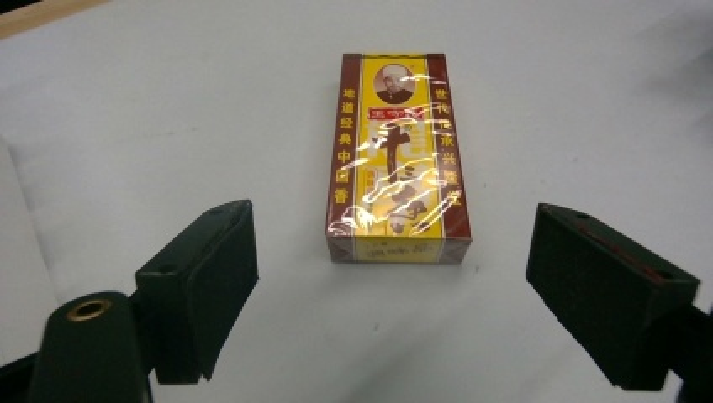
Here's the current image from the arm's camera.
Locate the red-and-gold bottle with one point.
red-and-gold bottle not found
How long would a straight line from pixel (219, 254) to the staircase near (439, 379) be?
not in view
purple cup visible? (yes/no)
no
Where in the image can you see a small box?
(397, 158)
